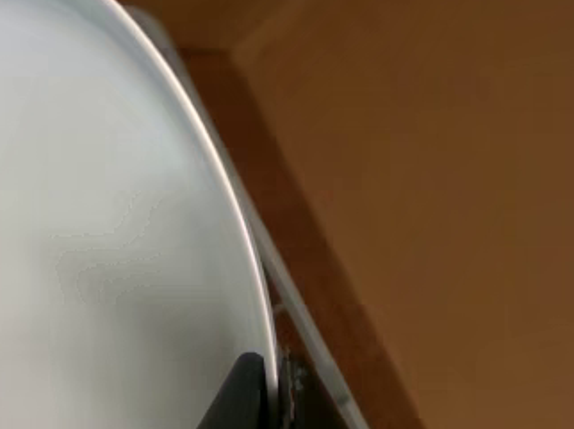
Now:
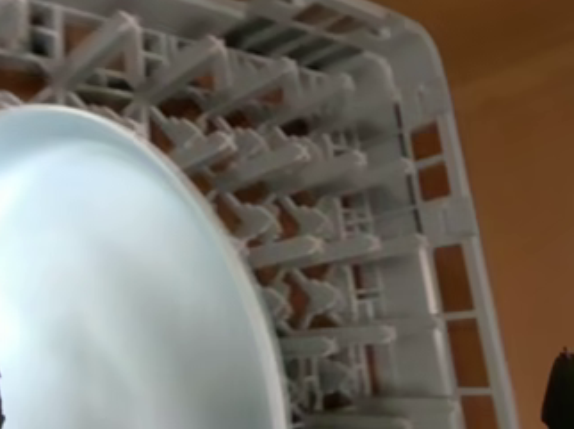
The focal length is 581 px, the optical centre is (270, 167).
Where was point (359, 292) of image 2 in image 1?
hidden
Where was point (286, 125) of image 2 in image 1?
hidden
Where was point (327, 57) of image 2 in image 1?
hidden
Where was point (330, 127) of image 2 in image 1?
hidden
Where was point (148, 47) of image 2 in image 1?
out of view
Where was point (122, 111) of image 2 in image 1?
out of view
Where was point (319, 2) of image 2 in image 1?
hidden
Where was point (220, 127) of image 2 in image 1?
out of view
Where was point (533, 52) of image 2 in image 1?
out of view
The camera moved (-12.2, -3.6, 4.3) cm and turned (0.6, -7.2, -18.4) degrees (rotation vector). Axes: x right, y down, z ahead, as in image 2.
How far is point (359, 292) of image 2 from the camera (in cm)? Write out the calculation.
Match in image 1: hidden, so can't triangulate
Depth ≈ 43.7 cm
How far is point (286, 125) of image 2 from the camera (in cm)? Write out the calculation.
Match in image 1: hidden, so can't triangulate
Depth ≈ 43.3 cm
